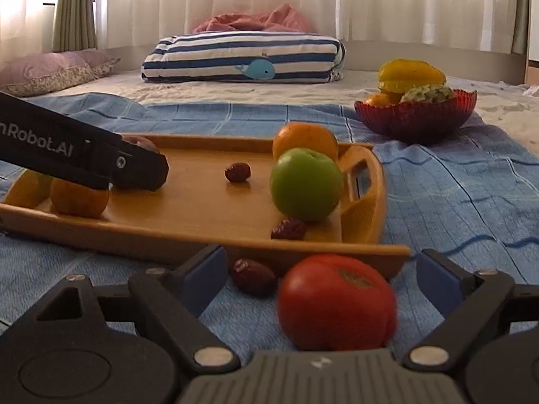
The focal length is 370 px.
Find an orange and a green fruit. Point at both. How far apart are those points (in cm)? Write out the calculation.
Orange: pixel (298, 133), depth ≈ 36.4 cm
Green fruit: pixel (306, 182), depth ≈ 28.5 cm
Gap in the image plane ≈ 4.5 cm
Depth gap = 36.4 - 28.5 = 7.9 cm
Distance = √(gap in the image plane² + depth gap²) = √(4.5² + 7.9²) = 9.1 cm
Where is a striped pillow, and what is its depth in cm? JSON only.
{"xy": [281, 57], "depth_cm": 117.8}
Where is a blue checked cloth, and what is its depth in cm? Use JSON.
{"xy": [474, 198], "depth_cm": 33.6}
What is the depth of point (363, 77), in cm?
143.4
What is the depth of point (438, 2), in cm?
163.4
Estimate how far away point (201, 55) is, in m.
1.198
